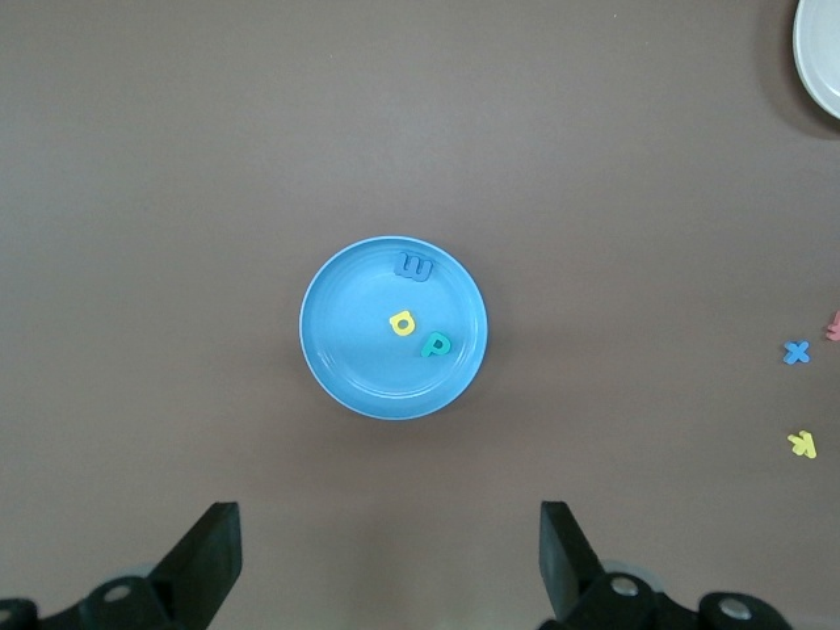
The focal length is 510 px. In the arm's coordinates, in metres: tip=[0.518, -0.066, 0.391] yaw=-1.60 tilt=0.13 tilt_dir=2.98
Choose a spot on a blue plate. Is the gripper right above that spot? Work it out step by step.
Blue plate: at (389, 364)
Going straight down, the gripper lands at: (420, 299)
Gap right in the image ≈ -0.036 m
Gap up in the image ≈ -0.072 m
Image right, in the arm's axes = (cos(yaw), sin(yaw)) = (cos(-1.60), sin(-1.60)) = (-0.029, -1.000)
Image up, in the arm's axes = (-sin(yaw), cos(yaw)) = (1.000, -0.029)
Move = gap right × image right + gap up × image up = -0.036 × (-0.029, -1.000) + (-0.072) × (1.000, -0.029) = (-0.071, 0.038) m
Goal = tip + move = (0.518, -0.066) + (-0.071, 0.038) = (0.447, -0.028) m
Distance to move = √((-0.071)² + 0.038²) = 0.081 m
Lined up (within 0.02 m)? 0.081 ≥ 0.02, so no
